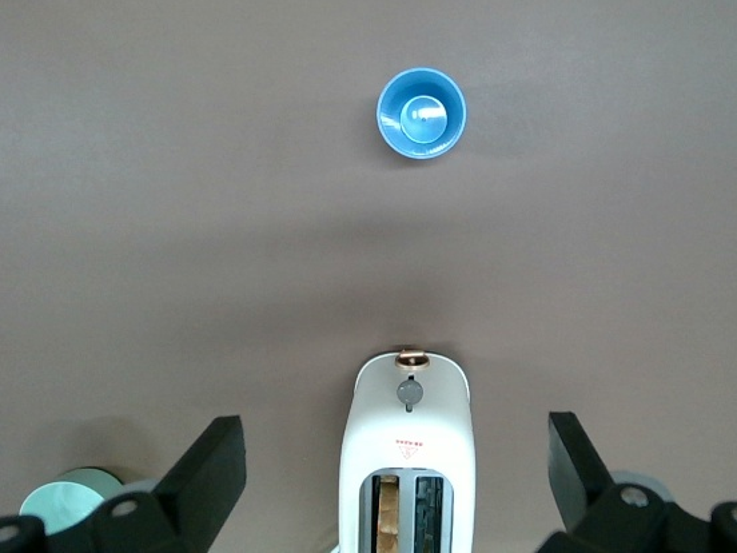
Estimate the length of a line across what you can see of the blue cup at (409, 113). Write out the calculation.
True size: about 8.7 cm
Edges: (377, 113), (465, 113)
Size in the image = 465 - 377 = 88 px
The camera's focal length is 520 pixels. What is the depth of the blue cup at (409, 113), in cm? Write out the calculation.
Distance = focal length * true size / size in the image = 520 * 8.7 / 88 = 51.4 cm
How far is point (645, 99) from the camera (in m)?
0.574
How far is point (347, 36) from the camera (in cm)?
56.7
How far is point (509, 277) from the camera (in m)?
0.612
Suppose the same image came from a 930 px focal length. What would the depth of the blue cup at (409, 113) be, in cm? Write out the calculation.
Distance = focal length * true size / size in the image = 930 * 8.7 / 88 = 91.9 cm
